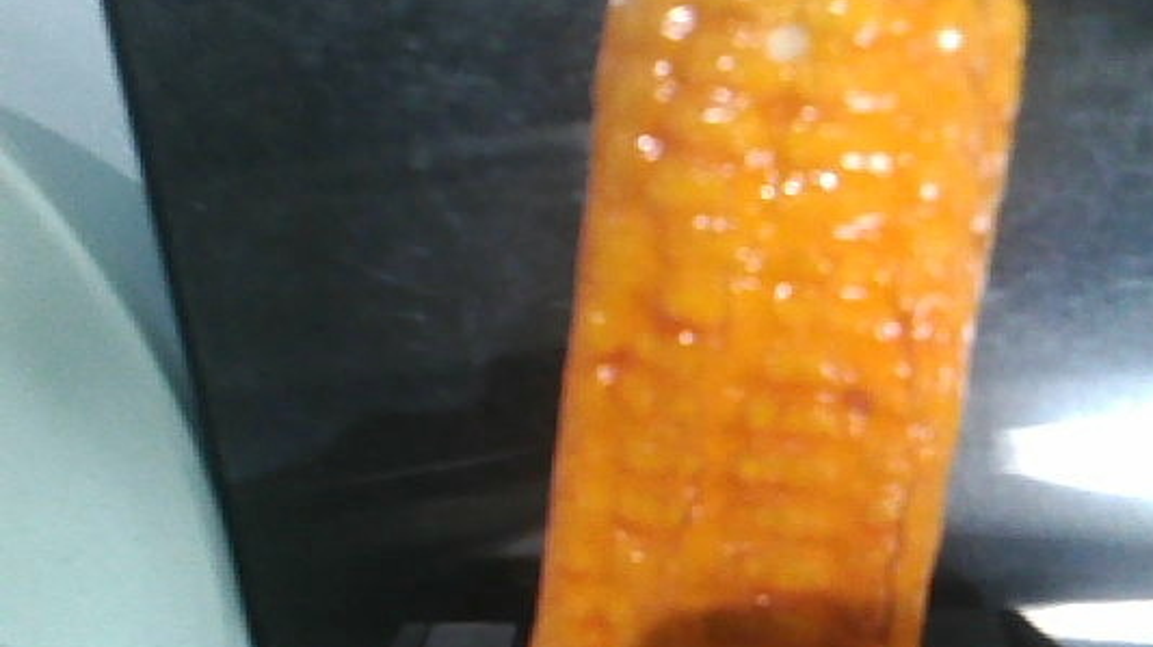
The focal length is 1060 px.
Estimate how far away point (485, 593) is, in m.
0.131
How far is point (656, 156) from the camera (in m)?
0.084
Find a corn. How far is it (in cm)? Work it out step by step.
Location: (810, 74)
Edges: (564, 410), (951, 455)
Apparent size = sqrt((951 - 564)^2 + (455 - 410)^2) = 390 px
Real size ≈ 3.2 cm
Distance from the camera = focal length * real size / apparent size = 1060 * 3.2 / 390 = 8.7 cm
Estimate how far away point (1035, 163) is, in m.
0.115
